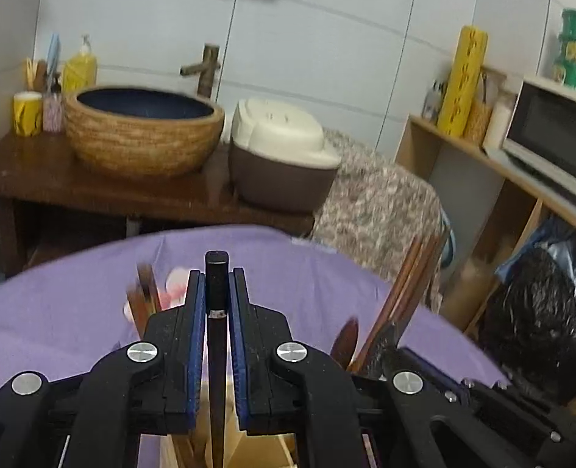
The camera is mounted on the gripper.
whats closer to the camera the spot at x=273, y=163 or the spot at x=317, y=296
The spot at x=317, y=296, it seems.
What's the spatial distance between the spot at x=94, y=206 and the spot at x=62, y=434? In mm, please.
~698 millimetres
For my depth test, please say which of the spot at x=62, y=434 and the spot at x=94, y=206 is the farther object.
The more distant is the spot at x=94, y=206.
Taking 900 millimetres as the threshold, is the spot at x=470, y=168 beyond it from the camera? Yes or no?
Yes
